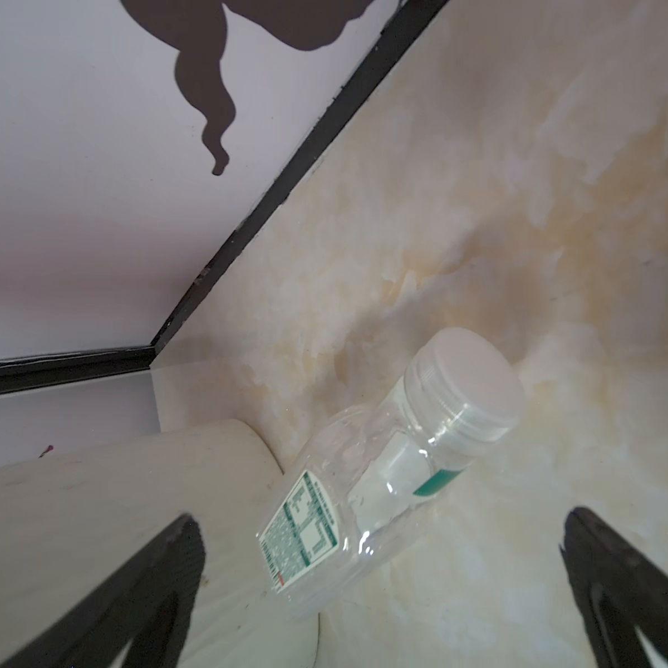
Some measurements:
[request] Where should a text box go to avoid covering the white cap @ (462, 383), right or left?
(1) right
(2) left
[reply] (2) left
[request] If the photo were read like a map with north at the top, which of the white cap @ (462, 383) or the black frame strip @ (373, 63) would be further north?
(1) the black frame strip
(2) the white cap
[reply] (1) the black frame strip
